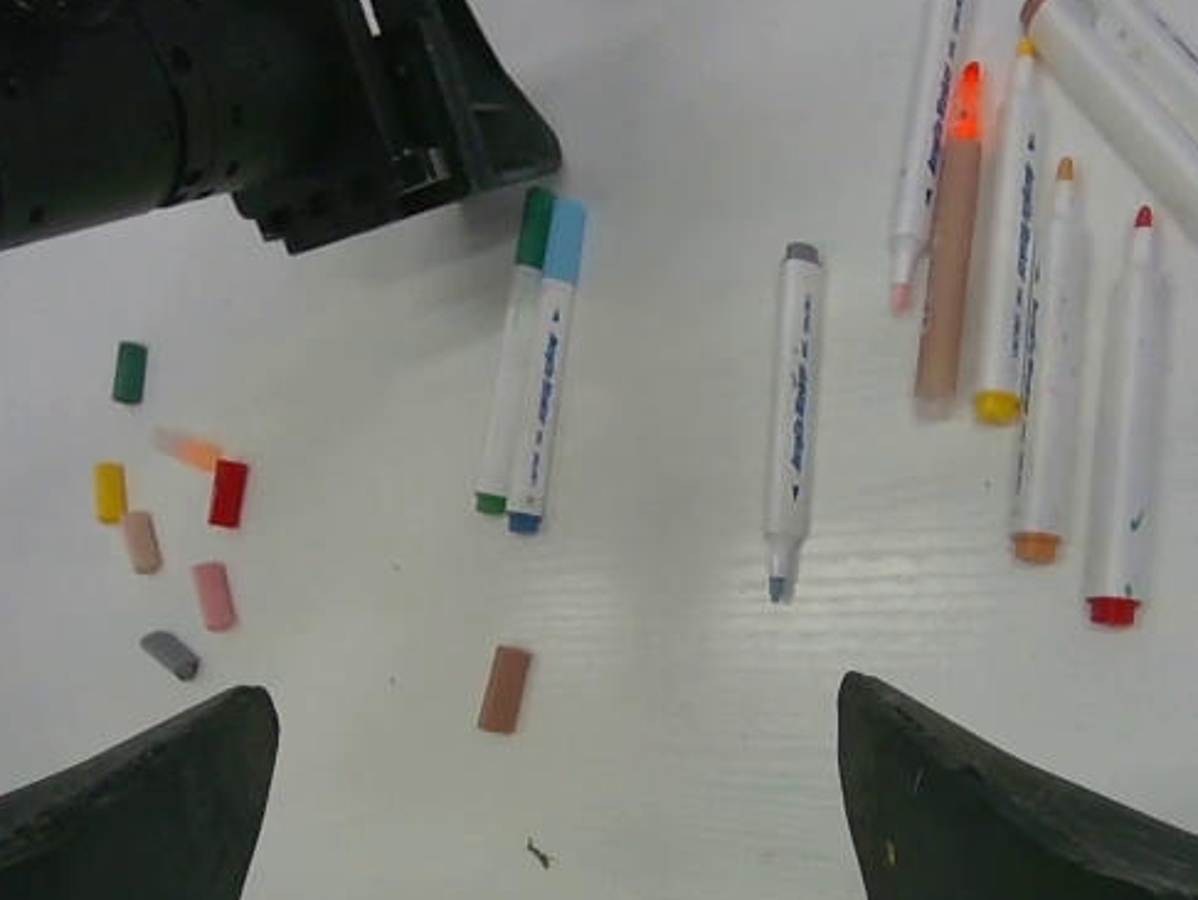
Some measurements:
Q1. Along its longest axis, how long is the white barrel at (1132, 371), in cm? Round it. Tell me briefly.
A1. About 11 centimetres, I think.

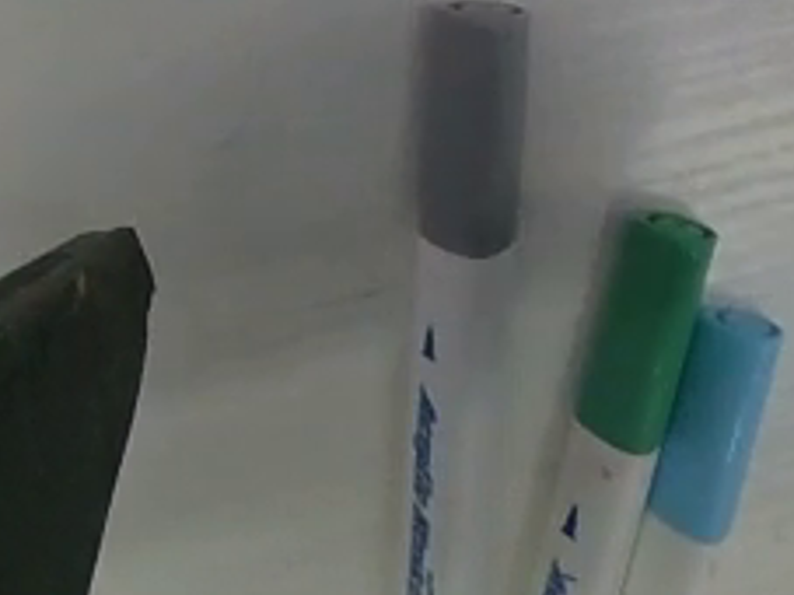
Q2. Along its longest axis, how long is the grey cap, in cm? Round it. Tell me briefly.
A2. About 3 centimetres, I think.

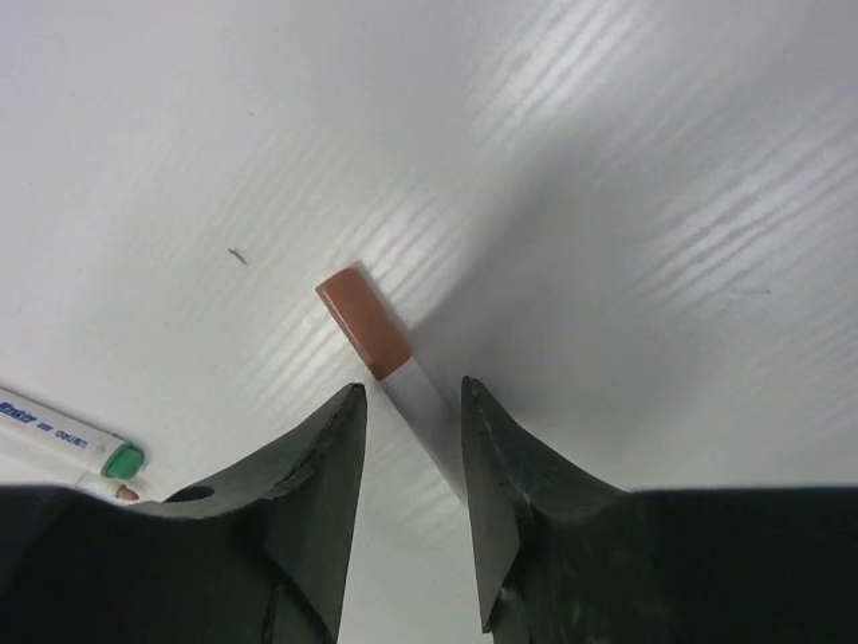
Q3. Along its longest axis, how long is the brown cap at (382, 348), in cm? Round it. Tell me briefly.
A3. About 3 centimetres, I think.

